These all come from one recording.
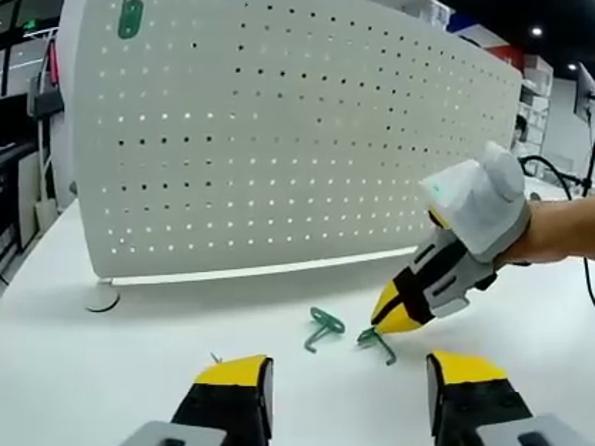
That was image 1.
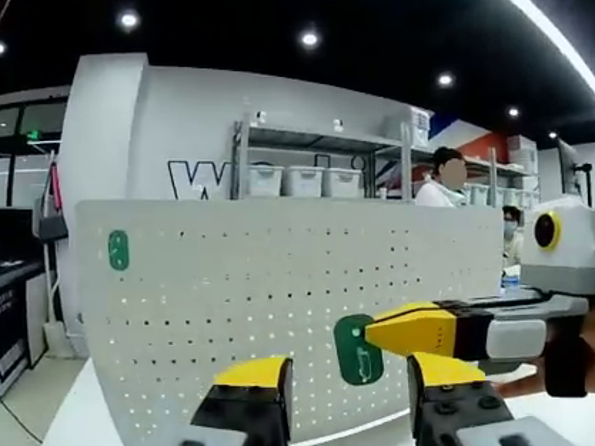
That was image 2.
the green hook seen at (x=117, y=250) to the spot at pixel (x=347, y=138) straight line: 2.453 meters
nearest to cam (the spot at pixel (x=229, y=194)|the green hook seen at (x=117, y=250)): the green hook seen at (x=117, y=250)
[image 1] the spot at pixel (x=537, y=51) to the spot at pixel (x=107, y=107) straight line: 5.493 meters
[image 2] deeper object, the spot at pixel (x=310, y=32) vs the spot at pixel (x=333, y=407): the spot at pixel (x=310, y=32)
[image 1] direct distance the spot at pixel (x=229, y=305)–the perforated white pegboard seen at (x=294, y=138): 0.210 meters
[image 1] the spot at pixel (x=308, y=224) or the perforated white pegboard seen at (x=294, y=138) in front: the perforated white pegboard seen at (x=294, y=138)
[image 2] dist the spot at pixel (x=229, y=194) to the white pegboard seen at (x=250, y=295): 2.464 meters
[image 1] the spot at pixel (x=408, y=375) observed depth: 0.248 meters
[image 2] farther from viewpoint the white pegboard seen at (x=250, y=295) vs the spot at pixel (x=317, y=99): the spot at pixel (x=317, y=99)
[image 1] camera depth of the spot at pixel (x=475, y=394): 0.066 meters
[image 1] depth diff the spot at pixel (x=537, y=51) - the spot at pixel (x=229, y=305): 2.730 meters
